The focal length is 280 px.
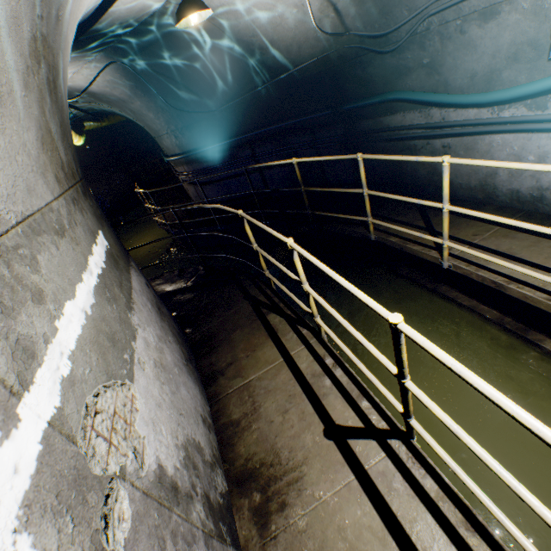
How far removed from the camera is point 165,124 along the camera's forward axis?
709 cm

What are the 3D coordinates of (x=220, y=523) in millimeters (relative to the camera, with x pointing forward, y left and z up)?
(1753, 348, -1575)

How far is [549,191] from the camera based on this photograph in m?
3.27

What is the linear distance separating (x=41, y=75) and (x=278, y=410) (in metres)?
3.03

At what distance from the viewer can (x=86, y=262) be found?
172cm

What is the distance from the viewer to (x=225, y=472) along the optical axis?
2270 mm

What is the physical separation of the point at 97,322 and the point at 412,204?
4.79 m

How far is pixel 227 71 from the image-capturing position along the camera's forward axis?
217 inches

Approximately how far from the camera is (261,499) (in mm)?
2031

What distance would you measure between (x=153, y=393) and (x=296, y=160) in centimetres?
408

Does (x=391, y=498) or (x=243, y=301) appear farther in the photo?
(x=243, y=301)

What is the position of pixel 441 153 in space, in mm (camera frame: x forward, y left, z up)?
(4191, -2521, 1853)

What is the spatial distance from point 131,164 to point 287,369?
18.4 m

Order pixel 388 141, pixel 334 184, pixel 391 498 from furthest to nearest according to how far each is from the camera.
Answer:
pixel 334 184 → pixel 388 141 → pixel 391 498

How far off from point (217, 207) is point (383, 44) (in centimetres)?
324

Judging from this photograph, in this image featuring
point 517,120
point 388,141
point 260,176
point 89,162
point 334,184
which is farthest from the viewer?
point 89,162

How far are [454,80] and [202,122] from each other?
5315 mm

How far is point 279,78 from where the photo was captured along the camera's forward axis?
5121 millimetres

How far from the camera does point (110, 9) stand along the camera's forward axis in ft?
11.4

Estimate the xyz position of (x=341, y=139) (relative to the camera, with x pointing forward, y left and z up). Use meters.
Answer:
(5.39, -1.29, 2.67)

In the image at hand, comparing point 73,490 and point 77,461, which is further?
point 77,461

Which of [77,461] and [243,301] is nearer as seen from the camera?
[77,461]

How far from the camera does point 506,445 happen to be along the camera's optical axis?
8.47ft
